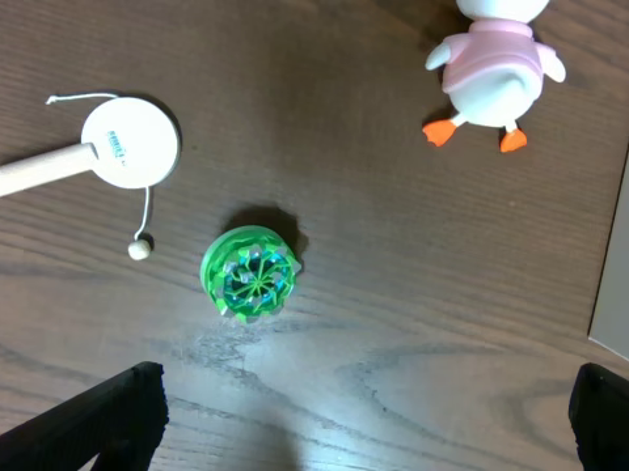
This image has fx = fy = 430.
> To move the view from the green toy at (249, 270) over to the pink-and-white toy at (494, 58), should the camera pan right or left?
right
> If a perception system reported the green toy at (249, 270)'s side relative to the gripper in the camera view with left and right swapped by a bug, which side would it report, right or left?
right
